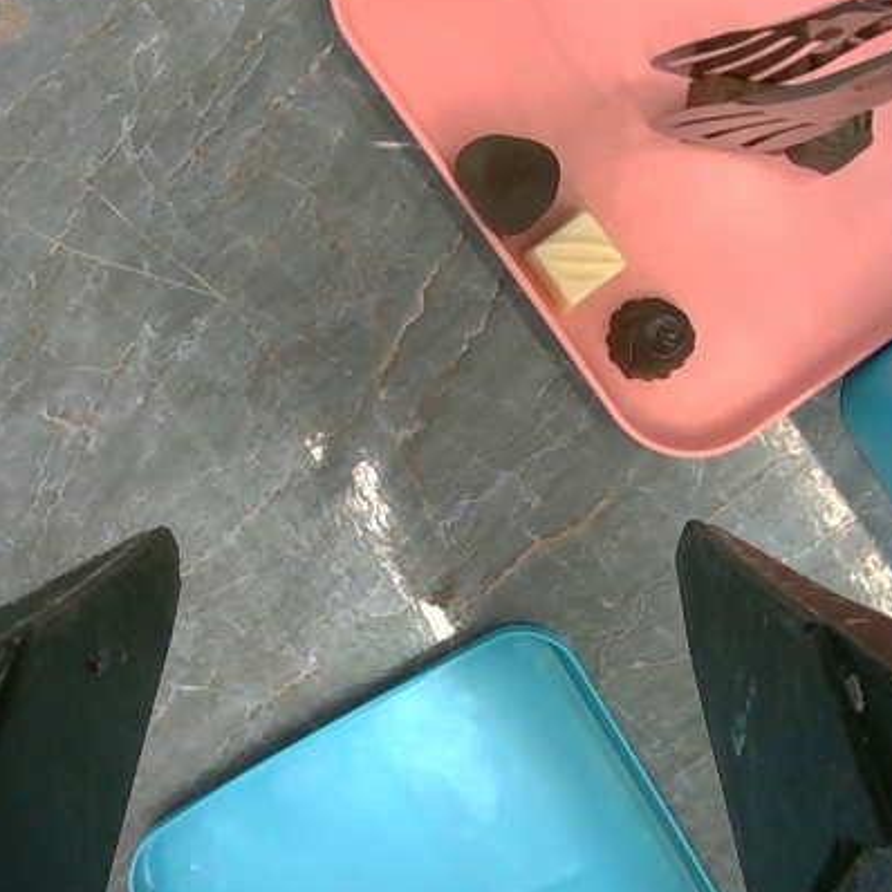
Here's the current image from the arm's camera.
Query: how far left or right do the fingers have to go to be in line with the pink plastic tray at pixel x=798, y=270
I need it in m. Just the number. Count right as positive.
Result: 0.129
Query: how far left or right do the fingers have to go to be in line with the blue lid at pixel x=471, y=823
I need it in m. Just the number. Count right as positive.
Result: 0.015
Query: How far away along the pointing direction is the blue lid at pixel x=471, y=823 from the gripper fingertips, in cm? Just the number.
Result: 1.6
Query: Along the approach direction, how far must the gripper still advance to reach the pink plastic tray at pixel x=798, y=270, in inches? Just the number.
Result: 6.2
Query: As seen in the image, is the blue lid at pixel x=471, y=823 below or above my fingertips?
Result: below
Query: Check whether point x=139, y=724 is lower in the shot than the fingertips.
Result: yes
